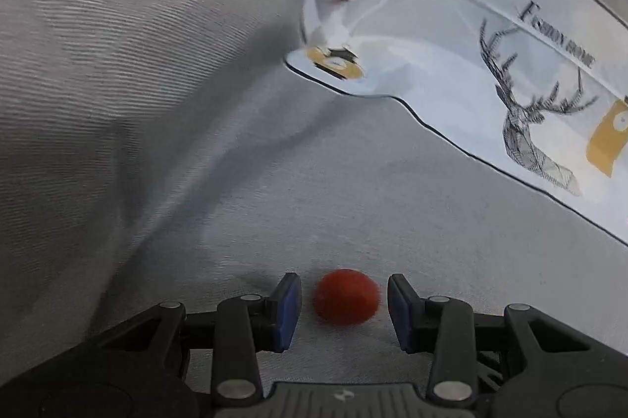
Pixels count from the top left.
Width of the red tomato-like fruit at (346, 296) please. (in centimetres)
3.4
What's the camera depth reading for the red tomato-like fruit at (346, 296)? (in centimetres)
18.1
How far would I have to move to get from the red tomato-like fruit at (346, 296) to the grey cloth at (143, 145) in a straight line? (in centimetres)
12.0
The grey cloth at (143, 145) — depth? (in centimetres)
11.8
